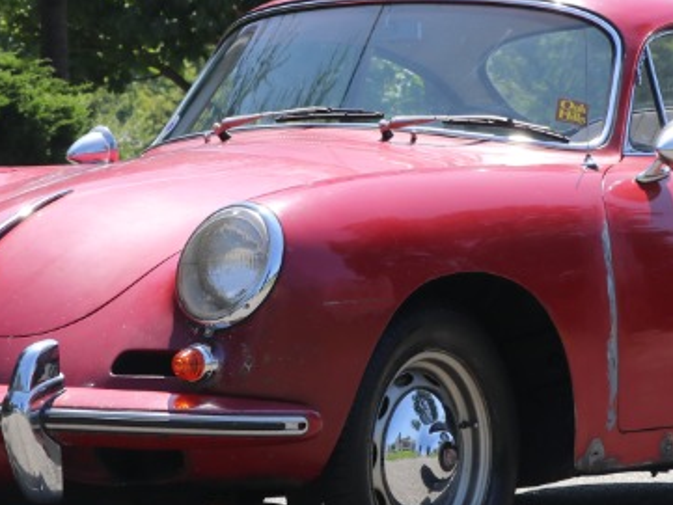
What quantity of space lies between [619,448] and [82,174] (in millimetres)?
1668

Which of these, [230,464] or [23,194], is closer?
[230,464]

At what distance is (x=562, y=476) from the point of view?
20.0 feet

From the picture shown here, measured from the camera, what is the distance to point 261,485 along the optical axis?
17.8ft

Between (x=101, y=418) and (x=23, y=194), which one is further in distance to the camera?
(x=23, y=194)

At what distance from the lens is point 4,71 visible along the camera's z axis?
20.2 metres

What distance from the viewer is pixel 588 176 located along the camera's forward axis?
628 cm

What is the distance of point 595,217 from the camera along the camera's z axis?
615 centimetres

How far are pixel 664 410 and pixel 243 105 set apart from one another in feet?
5.32

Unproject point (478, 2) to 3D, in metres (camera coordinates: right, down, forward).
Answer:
(0.42, -0.74, 6.79)

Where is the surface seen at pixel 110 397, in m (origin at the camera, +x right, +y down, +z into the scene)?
(-0.52, 0.33, 5.31)

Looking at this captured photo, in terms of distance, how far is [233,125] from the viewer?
691cm

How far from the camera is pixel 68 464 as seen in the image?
5.44m

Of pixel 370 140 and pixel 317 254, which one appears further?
pixel 370 140

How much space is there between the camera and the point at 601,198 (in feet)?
20.4

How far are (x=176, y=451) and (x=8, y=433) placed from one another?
0.41 meters

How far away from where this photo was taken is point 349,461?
546 centimetres

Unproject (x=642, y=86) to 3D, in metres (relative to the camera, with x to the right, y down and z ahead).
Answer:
(0.90, -0.49, 6.75)

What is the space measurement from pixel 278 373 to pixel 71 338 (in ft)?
1.71

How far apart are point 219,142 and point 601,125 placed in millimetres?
1120

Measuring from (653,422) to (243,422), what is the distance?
4.86 ft
